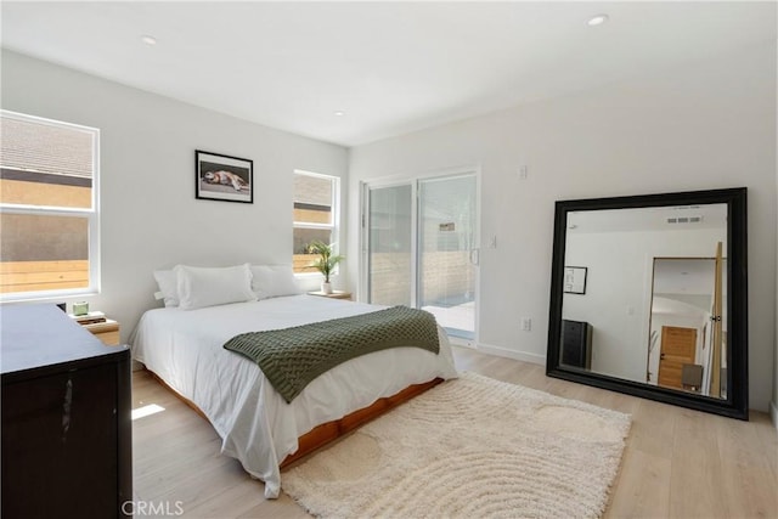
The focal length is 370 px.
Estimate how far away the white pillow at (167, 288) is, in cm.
326.2
